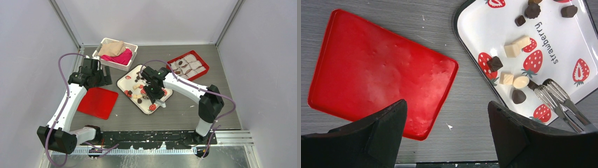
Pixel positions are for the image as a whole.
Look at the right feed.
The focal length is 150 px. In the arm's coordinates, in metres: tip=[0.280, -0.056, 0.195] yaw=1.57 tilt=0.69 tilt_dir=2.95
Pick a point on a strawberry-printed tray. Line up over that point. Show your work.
Strawberry-printed tray: at (476, 24)
Going straight down, the gripper lands at: (435, 76)
Error right in the image: about 0.085 m
Error up in the image: about 0.108 m
Image right, in the arm's axes = (cos(yaw), sin(yaw)) = (cos(1.57), sin(1.57)) = (0.001, 1.000)
Image up, in the arm's axes = (-sin(yaw), cos(yaw)) = (-1.000, 0.001)
Move = error right * image right + error up * image up = 0.085 * (0.001, 1.000) + 0.108 * (-1.000, 0.001) = (-0.108, 0.085) m
New position = tip + move = (0.280, -0.056) + (-0.108, 0.085) = (0.172, 0.029) m
Distance to move = sqrt((-0.108)^2 + 0.085^2) = 0.137 m
Lined up before moving (within 0.02 m)? 0.137 >= 0.02, so no
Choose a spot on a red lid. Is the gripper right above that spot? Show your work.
Red lid: at (378, 70)
Going straight down, the gripper lands at: (435, 76)
Error right in the image: about -0.114 m
Error up in the image: about 0.016 m
Image right, in the arm's axes = (cos(yaw), sin(yaw)) = (cos(1.57), sin(1.57)) = (0.001, 1.000)
Image up, in the arm's axes = (-sin(yaw), cos(yaw)) = (-1.000, 0.001)
Move = error right * image right + error up * image up = -0.114 * (0.001, 1.000) + 0.016 * (-1.000, 0.001) = (-0.016, -0.114) m
New position = tip + move = (0.280, -0.056) + (-0.016, -0.114) = (0.264, -0.170) m
Distance to move = sqrt((-0.016)^2 + (-0.114)^2) = 0.115 m
Lined up (within 0.02 m)? 0.115 >= 0.02, so no
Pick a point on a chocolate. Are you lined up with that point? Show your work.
Chocolate: at (494, 63)
Going straight down, the gripper lands at: (435, 76)
Error right in the image: about 0.126 m
Error up in the image: about 0.028 m
Image right, in the arm's axes = (cos(yaw), sin(yaw)) = (cos(1.57), sin(1.57)) = (0.001, 1.000)
Image up, in the arm's axes = (-sin(yaw), cos(yaw)) = (-1.000, 0.001)
Move = error right * image right + error up * image up = 0.126 * (0.001, 1.000) + 0.028 * (-1.000, 0.001) = (-0.028, 0.126) m
New position = tip + move = (0.280, -0.056) + (-0.028, 0.126) = (0.252, 0.070) m
Distance to move = sqrt((-0.028)^2 + 0.126^2) = 0.129 m
Lined up (within 0.02 m)? 0.129 >= 0.02, so no
